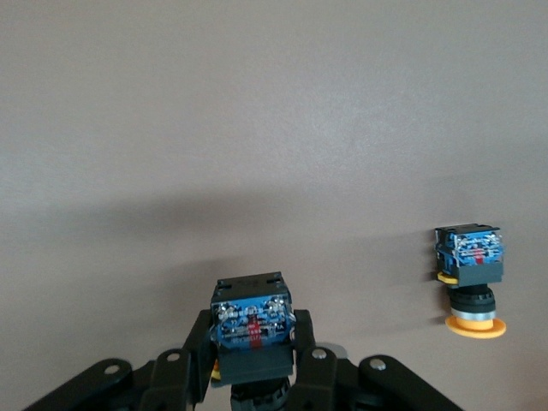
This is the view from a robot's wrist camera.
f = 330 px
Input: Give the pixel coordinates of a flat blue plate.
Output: Not in this picture
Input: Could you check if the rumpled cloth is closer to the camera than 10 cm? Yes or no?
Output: Not in frame
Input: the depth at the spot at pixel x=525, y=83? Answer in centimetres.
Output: 23.8
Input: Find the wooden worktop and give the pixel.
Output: Not in view
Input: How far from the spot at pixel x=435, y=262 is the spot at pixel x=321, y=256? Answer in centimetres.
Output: 8.8
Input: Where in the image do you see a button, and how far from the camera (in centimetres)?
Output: x=251, y=324, 14.1 cm
